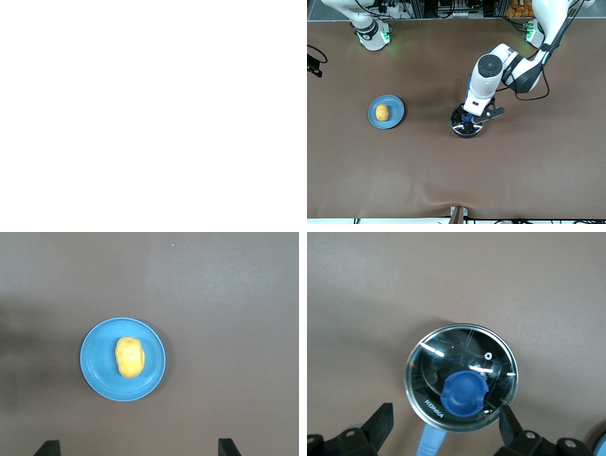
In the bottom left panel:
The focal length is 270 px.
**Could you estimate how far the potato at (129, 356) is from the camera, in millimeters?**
589 millimeters

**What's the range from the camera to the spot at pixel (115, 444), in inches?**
26.8 inches

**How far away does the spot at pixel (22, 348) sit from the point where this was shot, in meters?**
0.656 meters

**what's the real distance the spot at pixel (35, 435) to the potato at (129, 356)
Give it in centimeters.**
34.1 centimeters

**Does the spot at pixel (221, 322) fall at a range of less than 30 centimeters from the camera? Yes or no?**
No

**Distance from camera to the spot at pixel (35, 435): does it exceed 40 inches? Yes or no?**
No

